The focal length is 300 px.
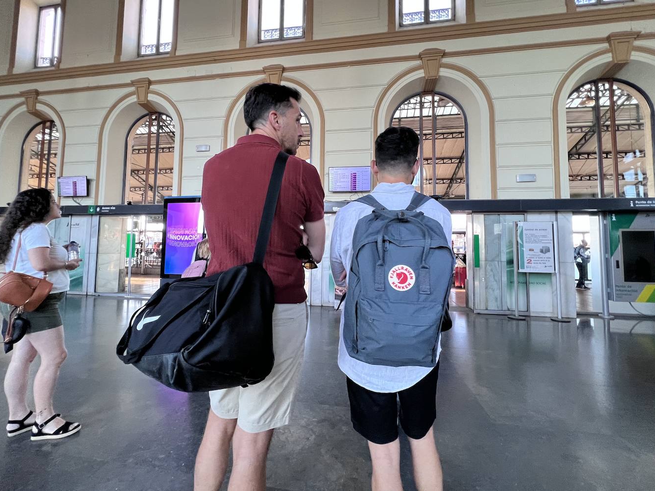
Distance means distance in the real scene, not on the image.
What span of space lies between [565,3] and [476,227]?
5826mm

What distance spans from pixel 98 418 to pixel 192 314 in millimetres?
2250

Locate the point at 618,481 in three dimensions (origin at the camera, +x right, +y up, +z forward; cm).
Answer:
(169, -137, 174)

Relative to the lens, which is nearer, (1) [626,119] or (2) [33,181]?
(1) [626,119]

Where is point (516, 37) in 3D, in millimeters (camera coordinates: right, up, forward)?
(4695, 5187, 7500)

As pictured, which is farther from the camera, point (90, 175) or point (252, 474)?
point (90, 175)

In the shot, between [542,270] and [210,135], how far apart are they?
30.2 ft

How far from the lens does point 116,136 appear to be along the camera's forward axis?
958cm

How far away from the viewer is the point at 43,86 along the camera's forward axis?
32.3 feet

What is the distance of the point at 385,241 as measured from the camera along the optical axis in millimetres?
1099

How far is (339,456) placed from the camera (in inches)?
76.0

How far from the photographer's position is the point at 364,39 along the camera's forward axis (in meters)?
8.04

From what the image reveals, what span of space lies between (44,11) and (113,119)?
5.83 meters

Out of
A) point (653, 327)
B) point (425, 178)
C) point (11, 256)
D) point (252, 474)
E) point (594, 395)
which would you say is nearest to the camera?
point (252, 474)

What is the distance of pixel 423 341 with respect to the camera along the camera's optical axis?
1044 millimetres

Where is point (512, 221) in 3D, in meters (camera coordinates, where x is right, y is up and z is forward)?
(4.56, 0.61, 7.43)

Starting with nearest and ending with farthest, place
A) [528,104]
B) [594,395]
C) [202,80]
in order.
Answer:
1. [594,395]
2. [528,104]
3. [202,80]

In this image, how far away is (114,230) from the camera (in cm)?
974

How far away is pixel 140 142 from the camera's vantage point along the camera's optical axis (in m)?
16.2

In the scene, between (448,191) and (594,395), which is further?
(448,191)

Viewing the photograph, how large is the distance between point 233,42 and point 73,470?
10.1 m

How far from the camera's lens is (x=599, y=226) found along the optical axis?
7.24 meters

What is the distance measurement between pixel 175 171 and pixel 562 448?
30.8 feet
